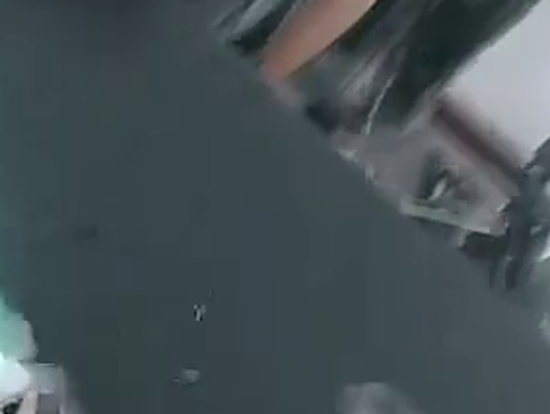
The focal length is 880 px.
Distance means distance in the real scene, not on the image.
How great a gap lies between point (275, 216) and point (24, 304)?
0.499 ft

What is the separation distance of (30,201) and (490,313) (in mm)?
265

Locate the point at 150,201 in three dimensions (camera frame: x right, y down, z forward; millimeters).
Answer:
(-60, -3, 429)

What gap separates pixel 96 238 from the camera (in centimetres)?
40.0

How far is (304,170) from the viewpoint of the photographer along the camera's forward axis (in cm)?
49.6

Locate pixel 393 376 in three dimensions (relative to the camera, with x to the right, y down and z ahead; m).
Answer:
(0.059, 0.084, 0.449)

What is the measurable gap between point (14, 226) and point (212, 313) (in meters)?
0.10

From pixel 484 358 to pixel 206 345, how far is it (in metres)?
0.17

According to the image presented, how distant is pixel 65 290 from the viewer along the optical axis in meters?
0.38

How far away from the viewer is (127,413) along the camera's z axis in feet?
1.18

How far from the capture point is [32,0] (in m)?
0.46

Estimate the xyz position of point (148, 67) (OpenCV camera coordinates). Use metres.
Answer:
(-0.068, -0.075, 0.477)

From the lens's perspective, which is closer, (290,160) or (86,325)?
(86,325)

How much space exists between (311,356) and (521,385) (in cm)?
13.2

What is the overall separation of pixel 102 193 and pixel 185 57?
115 mm

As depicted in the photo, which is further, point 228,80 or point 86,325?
point 228,80

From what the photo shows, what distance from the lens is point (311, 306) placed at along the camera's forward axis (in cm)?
44.6

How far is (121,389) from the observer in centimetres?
36.6

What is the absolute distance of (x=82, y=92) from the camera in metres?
0.44

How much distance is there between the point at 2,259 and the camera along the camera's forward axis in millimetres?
369
